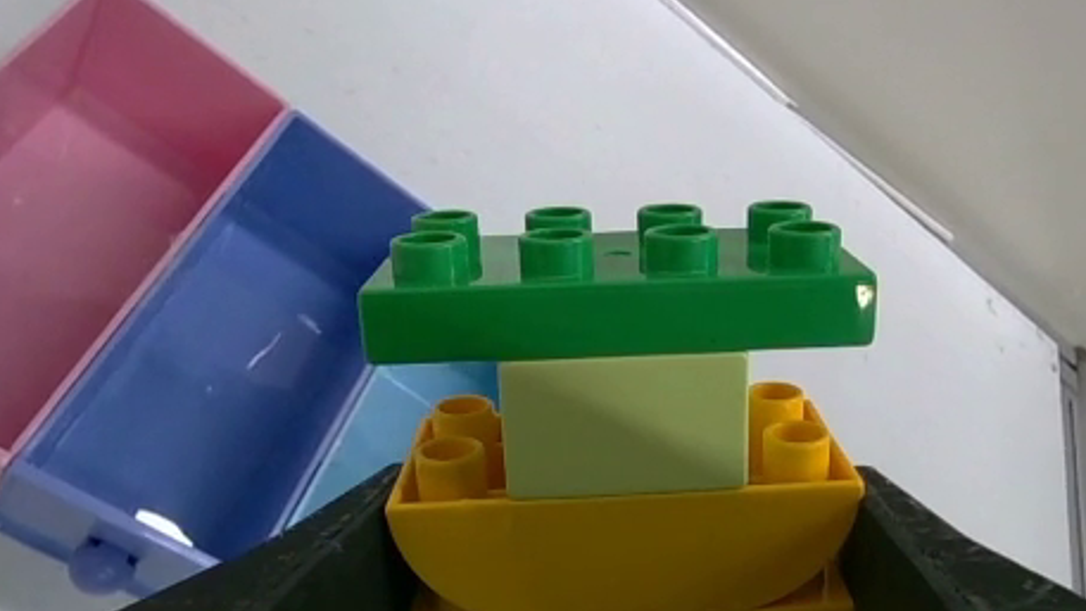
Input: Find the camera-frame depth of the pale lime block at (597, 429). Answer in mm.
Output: 119
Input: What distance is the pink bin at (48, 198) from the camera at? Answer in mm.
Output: 348
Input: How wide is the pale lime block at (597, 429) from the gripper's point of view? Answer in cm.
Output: 1.8
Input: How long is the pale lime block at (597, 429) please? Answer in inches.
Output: 1.2
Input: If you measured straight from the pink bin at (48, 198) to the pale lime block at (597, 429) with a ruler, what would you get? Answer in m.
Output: 0.329
